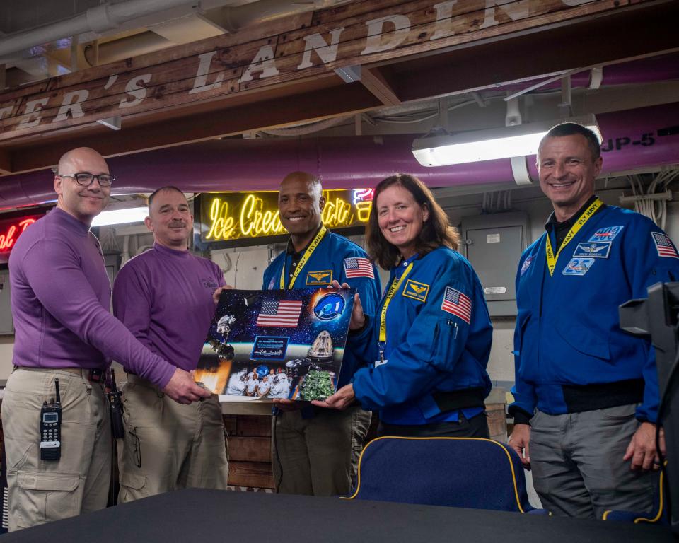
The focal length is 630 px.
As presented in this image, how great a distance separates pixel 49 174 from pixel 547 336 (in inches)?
180

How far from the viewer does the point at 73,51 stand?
4.00 metres

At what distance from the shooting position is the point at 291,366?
247 cm

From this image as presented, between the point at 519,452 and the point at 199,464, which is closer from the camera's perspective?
the point at 519,452

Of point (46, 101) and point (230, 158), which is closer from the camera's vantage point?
point (46, 101)

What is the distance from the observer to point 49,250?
8.55 ft

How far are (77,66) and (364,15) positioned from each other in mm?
2307

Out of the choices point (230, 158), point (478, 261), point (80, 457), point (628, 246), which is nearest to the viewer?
point (628, 246)

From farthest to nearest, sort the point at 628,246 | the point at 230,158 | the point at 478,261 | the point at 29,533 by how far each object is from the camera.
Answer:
the point at 478,261, the point at 230,158, the point at 628,246, the point at 29,533

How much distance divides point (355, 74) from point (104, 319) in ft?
4.81

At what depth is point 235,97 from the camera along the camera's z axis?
11.1 ft

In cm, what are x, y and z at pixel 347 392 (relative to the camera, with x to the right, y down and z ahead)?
(3, 45, 233)

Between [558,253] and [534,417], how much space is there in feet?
1.94

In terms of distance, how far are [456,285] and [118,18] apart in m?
2.72

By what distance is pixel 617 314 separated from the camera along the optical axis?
204cm

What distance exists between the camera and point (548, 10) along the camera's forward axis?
2311 millimetres

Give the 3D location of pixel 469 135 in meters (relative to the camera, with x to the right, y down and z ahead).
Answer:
(0.91, -0.95, 4.39)

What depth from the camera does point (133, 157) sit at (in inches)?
196

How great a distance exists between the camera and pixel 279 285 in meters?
3.06

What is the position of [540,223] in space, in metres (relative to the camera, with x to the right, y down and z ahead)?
(1.98, -0.48, 6.21)

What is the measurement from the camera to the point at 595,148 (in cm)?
233

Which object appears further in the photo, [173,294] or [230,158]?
[230,158]

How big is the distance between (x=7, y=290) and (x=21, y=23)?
18.6 ft
